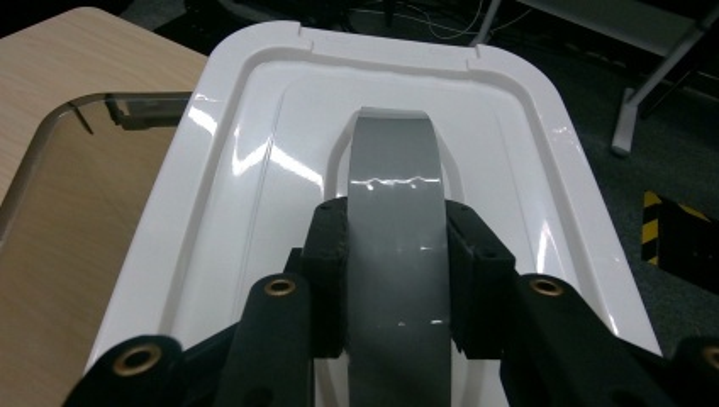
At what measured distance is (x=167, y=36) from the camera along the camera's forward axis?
5.041 feet

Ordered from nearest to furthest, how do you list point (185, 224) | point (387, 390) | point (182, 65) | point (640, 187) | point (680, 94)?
1. point (387, 390)
2. point (185, 224)
3. point (182, 65)
4. point (640, 187)
5. point (680, 94)

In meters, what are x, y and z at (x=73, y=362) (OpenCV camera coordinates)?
(-0.213, 0.118, 0.274)

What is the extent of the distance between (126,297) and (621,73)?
2.361 m

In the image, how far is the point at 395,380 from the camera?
0.087 metres

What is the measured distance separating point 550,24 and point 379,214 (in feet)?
7.417

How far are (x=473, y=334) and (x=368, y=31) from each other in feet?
6.335

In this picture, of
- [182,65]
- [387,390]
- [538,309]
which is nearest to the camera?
[538,309]

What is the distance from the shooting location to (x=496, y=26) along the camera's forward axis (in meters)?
1.876

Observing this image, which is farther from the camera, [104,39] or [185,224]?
[104,39]

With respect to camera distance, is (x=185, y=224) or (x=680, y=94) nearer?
(x=185, y=224)

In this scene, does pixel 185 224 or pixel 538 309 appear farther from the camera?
pixel 185 224

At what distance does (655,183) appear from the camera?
4.654ft

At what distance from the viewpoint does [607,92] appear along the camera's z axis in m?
1.753

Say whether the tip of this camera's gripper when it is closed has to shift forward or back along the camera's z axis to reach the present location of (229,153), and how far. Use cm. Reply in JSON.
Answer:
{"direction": "forward", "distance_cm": 5.7}

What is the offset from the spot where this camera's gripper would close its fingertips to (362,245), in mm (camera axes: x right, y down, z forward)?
(-8, 2, -19)

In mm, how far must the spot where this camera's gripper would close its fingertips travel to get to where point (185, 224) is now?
71

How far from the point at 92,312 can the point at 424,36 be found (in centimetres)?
187.7

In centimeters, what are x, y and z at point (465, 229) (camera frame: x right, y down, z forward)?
(2.6, 0.6, 9.1)

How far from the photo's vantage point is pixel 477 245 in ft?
0.271

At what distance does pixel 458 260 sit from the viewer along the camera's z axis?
0.283ft

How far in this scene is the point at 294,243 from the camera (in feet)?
0.467

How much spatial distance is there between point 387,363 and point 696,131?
222.6 cm

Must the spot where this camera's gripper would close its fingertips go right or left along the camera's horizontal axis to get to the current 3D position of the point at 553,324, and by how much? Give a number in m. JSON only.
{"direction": "right", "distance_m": 0.024}

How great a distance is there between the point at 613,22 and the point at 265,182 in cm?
194.4

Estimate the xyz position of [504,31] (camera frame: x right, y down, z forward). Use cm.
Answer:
(78.3, -92.6, 195.5)

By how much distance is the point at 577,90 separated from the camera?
1723mm
